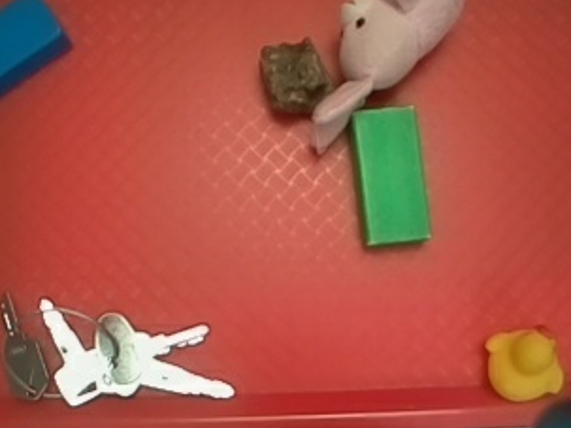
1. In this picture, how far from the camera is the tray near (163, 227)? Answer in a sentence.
The tray near (163, 227) is at a depth of 29.2 centimeters.
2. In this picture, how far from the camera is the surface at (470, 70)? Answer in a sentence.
The surface at (470, 70) is at a depth of 30.3 centimeters.
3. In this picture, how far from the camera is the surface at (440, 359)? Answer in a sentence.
The surface at (440, 359) is at a depth of 28.0 centimeters.
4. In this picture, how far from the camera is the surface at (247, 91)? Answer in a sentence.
The surface at (247, 91) is at a depth of 30.3 centimeters.
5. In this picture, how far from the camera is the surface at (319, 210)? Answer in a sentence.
The surface at (319, 210) is at a depth of 29.3 centimeters.
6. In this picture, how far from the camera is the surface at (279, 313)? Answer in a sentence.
The surface at (279, 313) is at a depth of 28.5 centimeters.
